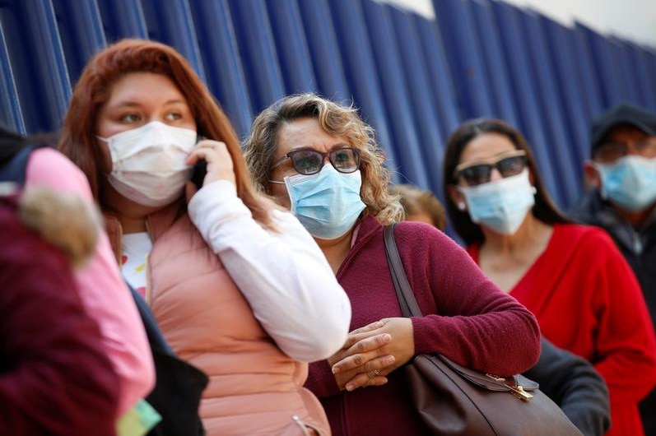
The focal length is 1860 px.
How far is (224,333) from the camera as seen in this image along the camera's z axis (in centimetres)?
400

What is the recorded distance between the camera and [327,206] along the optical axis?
541 centimetres

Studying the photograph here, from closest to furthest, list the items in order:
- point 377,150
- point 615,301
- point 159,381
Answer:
1. point 159,381
2. point 377,150
3. point 615,301

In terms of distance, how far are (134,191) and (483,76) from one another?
754cm

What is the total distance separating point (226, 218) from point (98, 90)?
482mm

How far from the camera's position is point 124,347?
3115 millimetres

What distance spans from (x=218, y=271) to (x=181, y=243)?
0.59ft

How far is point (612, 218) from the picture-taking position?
9805 mm

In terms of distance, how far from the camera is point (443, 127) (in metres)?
11.1

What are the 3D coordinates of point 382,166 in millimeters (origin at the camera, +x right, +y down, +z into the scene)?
(182, -172, 6238)

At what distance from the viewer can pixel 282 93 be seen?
8516 mm

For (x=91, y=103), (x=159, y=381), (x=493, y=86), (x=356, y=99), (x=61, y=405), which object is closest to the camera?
(x=61, y=405)

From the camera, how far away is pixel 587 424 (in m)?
6.38

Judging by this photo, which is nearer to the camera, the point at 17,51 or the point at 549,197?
the point at 17,51

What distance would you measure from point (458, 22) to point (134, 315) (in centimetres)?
858

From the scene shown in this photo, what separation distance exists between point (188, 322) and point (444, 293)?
1.32 meters

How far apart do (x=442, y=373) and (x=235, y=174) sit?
78 cm

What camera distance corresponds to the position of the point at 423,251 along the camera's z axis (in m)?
5.18

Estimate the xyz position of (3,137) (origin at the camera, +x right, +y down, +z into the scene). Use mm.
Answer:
(-598, -148, 3430)

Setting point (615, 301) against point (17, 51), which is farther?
point (615, 301)

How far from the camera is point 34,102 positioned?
21.5ft

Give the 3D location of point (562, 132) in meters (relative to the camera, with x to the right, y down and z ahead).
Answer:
(1.64, -0.60, 13.02)
